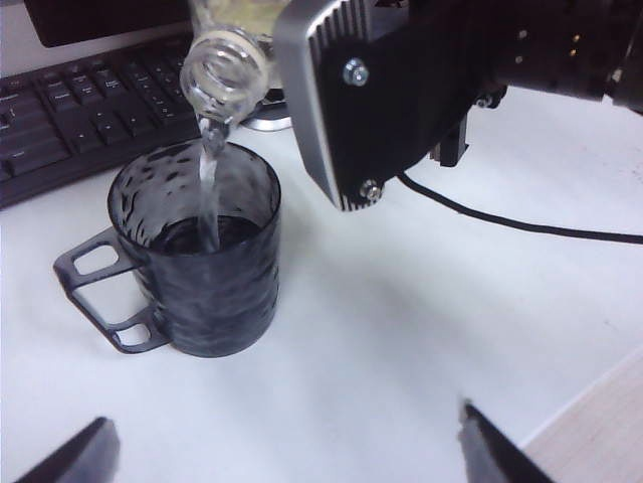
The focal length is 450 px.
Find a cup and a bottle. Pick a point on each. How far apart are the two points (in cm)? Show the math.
Cup: at (211, 301), depth ≈ 21.6 cm
Bottle: at (228, 72), depth ≈ 17.4 cm
Gap across the image ≈ 9.4 cm
Depth gap = 21.6 - 17.4 = 4.2 cm
Distance = √(gap across the image² + depth gap²) = √(9.4² + 4.2²) = 10.3 cm
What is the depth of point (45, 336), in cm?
26.0
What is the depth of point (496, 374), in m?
0.269
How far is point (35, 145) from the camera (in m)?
0.325
